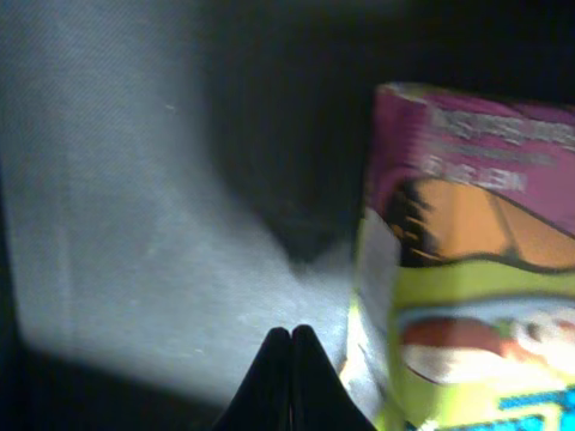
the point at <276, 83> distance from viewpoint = 0.100 m.
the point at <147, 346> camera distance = 0.131 m.
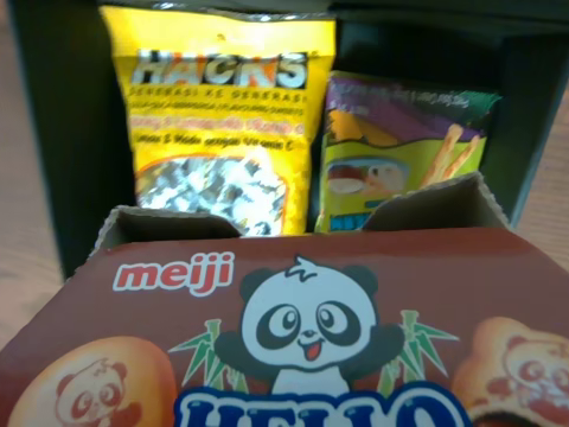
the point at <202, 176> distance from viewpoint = 0.197 m.
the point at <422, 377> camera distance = 0.063 m.
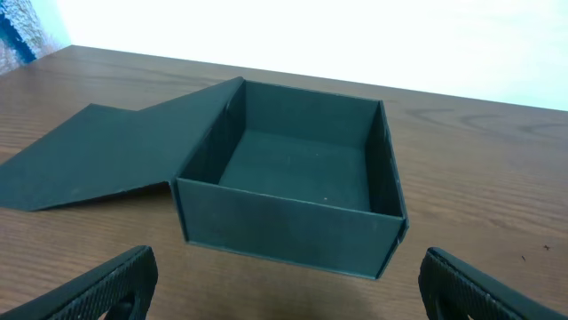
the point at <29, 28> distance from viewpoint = 0.556 m.
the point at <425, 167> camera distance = 0.393 m.
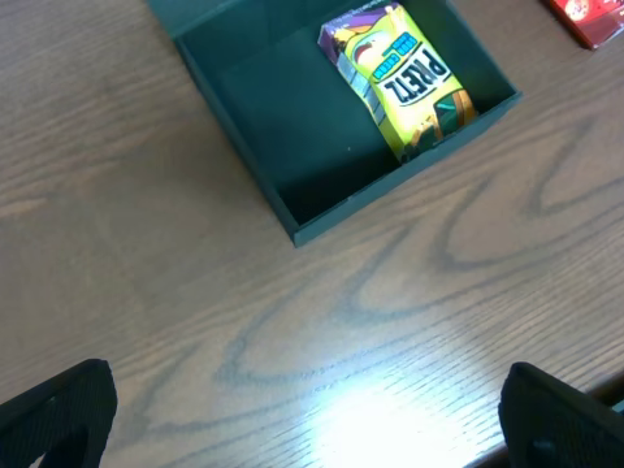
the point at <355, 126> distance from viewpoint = 0.389 m.
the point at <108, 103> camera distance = 0.393 m.
